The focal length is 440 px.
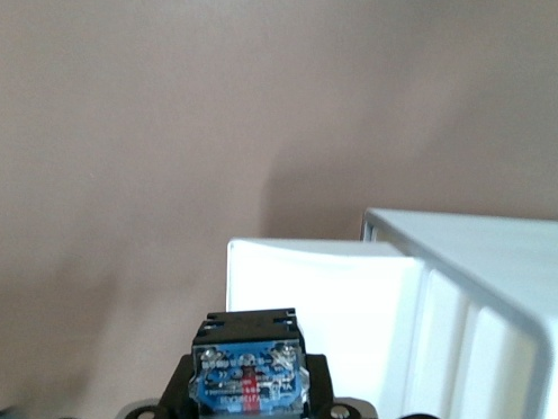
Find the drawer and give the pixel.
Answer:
[313, 291]

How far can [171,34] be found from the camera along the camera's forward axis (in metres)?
0.399

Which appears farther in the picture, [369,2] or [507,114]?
[507,114]

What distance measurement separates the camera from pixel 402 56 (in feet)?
1.373

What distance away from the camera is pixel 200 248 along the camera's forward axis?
441 millimetres

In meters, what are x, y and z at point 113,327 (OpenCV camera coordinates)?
(-0.172, 0.122, 0.447)

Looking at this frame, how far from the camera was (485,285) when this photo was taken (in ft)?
0.804

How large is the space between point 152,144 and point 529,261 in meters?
0.331

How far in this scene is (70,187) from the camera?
41.9 centimetres

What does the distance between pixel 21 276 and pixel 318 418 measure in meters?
0.416

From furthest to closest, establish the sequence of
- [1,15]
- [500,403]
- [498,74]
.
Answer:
[498,74], [1,15], [500,403]

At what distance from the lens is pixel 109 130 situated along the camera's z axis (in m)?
0.412

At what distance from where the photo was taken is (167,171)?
42.4cm

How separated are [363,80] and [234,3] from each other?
139 millimetres

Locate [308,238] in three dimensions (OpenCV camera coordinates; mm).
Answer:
(31, 30, 448)

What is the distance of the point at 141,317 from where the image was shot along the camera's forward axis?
17.63 inches

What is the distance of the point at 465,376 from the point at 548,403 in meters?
0.085

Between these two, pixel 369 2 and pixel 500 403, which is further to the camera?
pixel 369 2
